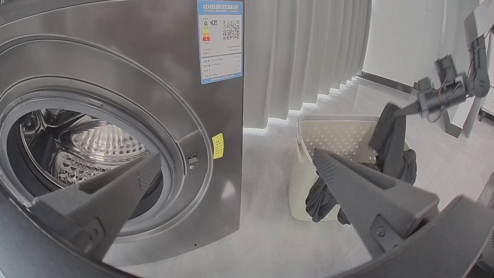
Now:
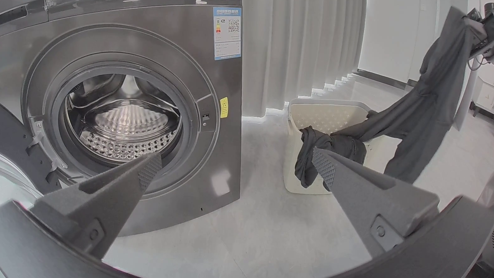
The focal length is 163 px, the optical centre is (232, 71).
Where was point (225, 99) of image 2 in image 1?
[219, 136]
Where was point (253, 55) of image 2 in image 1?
[255, 60]
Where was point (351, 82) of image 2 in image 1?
[355, 86]
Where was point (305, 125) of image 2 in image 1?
[315, 143]
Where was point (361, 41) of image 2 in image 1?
[366, 43]
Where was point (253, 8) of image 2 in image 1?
[255, 6]
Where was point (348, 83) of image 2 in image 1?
[352, 86]
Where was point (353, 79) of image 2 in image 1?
[357, 83]
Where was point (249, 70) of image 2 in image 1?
[250, 77]
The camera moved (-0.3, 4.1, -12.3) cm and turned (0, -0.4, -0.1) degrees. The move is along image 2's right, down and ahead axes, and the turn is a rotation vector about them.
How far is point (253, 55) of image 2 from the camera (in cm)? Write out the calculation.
Match in image 1: (255, 60)
Lens distortion: small
With the camera's turn undone = (255, 60) rotated by (0, 0.4, 0.1) degrees = (256, 60)
Disparity in y = 60 - 55 = 5 px, too small to triangulate
Depth ≈ 99.0 cm
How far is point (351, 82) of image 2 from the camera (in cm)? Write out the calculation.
Match in image 1: (355, 86)
Lens distortion: too large to triangulate
Depth ≈ 175.8 cm
